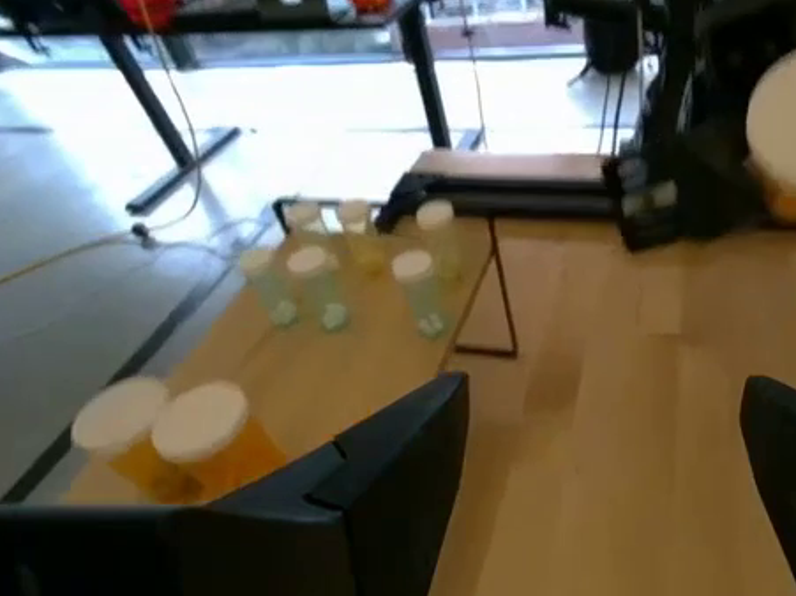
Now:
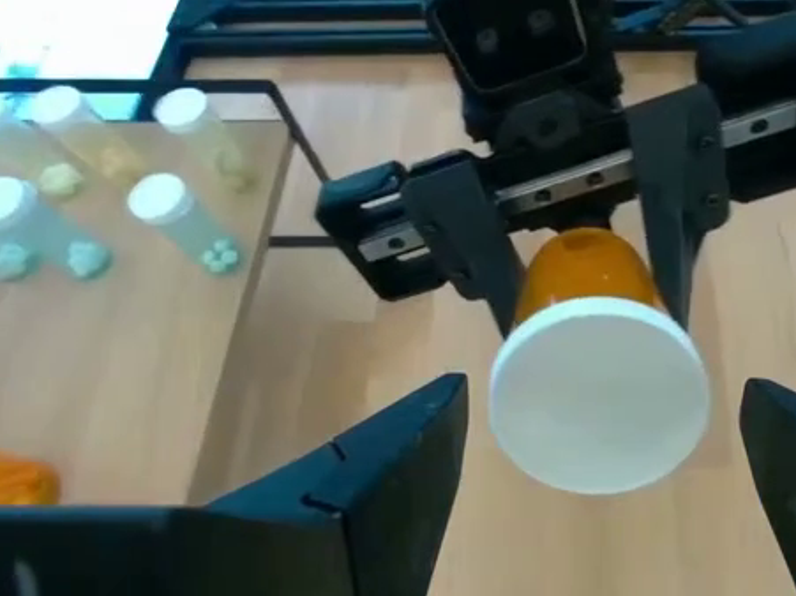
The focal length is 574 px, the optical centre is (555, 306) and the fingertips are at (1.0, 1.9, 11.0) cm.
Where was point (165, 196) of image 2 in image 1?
[418, 263]
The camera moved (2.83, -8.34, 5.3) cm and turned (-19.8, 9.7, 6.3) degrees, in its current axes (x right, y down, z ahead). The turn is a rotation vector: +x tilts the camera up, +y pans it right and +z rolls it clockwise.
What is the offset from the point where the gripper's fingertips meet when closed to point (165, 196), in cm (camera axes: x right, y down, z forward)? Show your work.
Match in image 1: (418, 263)
Lens distortion: small
Without the rotation = (418, 263) rotated by (19.8, -9.7, -6.3) degrees = (274, 64)
Disparity in y = 64 - 196 = -132 px
Pixels from centre = 64 - 306 = -242 px
Depth = (focal length * move down - pixels from centre * move ahead) / disparity = (574 * (-8.34) - (-242) * 5.3) / (-132) = (-4787.16 - (-1282.6)) / (-132) = -3504.56 / (-132) = 26.5 cm
Right of the camera: about -18.2 cm
Down from the camera: about -5.2 cm
From the fingertips = (right, down, depth) - fingertips = (-18.2, -5.2, 26.5) - (1.0, 1.9, 11.0) = (-19.2, -7.1, 15.5) cm
Between the fingers? no
